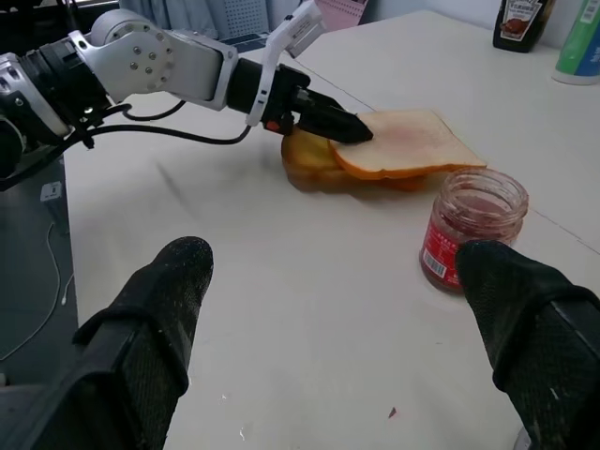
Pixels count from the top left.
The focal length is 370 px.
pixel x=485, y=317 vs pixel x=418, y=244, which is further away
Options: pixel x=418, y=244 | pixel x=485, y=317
pixel x=418, y=244

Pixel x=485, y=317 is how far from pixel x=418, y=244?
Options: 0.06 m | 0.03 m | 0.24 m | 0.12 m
0.24 m

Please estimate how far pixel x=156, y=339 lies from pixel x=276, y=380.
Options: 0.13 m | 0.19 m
0.19 m

